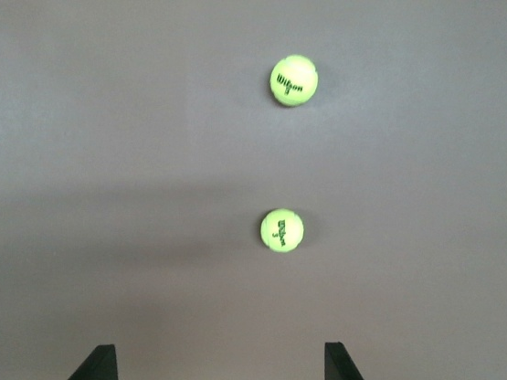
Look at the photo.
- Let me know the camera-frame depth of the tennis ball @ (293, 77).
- Around 0.500 metres.
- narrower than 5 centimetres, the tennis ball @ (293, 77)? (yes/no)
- No.
